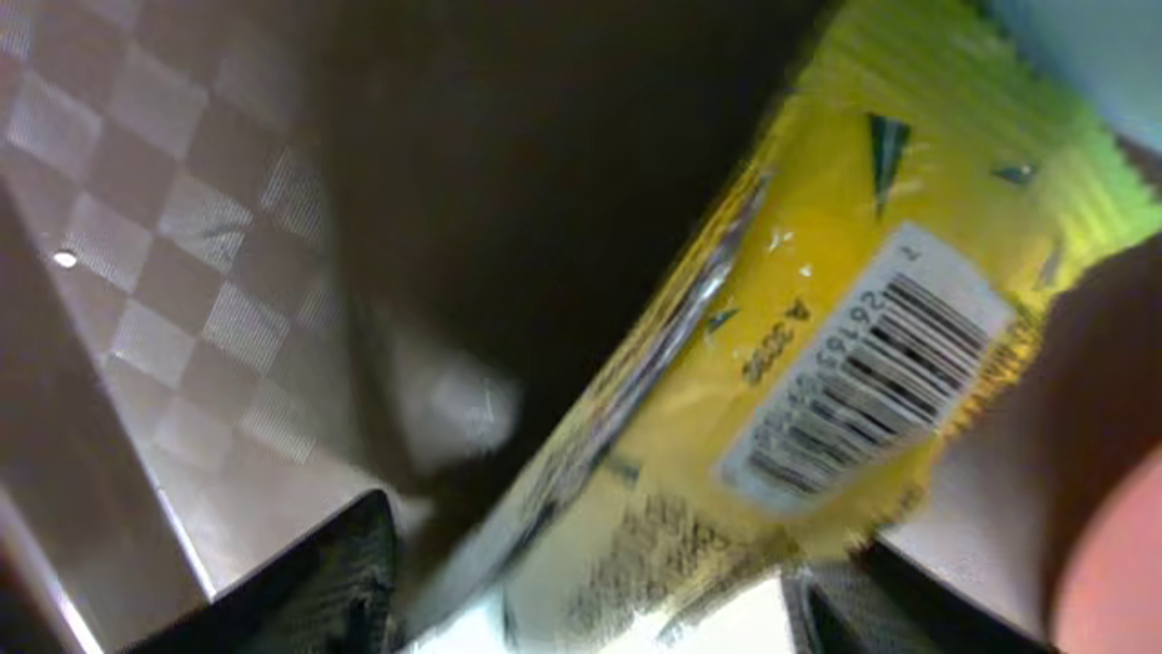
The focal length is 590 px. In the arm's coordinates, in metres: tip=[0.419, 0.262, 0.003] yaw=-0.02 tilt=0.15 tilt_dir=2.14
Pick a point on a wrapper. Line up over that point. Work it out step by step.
Wrapper: at (819, 273)
Spot straight below the gripper: (574, 540)
Offset right in the picture ≈ 0.027 m
Offset up in the picture ≈ 0.049 m
Picture right, in the arm's axes = (cos(yaw), sin(yaw)) = (cos(-0.02), sin(-0.02)) = (1.000, -0.020)
Picture up, in the arm's axes = (-sin(yaw), cos(yaw)) = (0.020, 1.000)
Move = offset right * picture right + offset up * picture up = 0.027 * (1.000, -0.020) + 0.049 * (0.020, 1.000) = (0.028, 0.048) m
Goal = tip + move = (0.419, 0.262) + (0.028, 0.048) = (0.447, 0.310) m
Distance to move = sqrt(0.028^2 + 0.048^2) = 0.056 m
Already lined up (within 0.02 m)? 0.056 >= 0.02, so no
